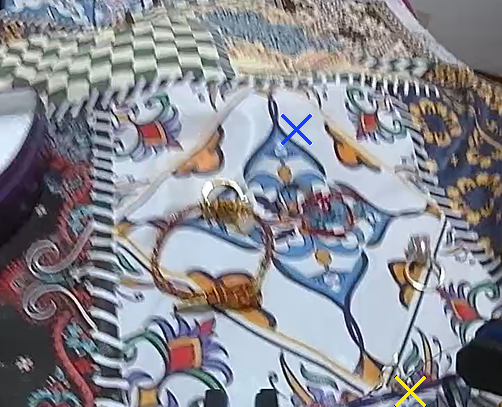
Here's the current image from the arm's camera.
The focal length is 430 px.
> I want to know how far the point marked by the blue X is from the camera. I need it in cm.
24.9
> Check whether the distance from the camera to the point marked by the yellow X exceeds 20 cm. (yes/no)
no
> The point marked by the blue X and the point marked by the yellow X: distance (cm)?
15.7
